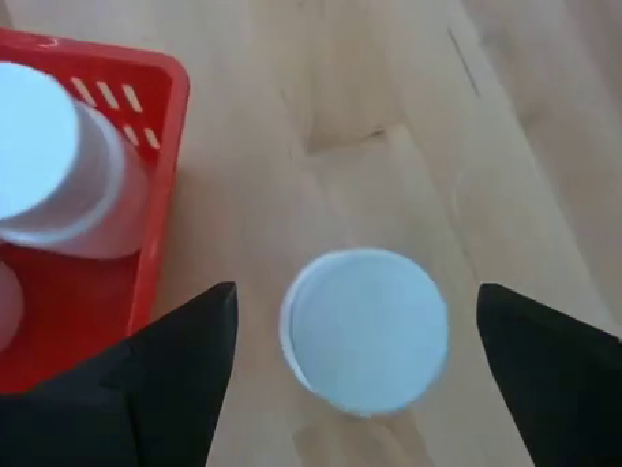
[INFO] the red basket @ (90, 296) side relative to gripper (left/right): Left.
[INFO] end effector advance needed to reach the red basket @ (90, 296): 0.042 m.
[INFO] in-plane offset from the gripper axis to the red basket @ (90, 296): Left 0.092 m and down 0.022 m.
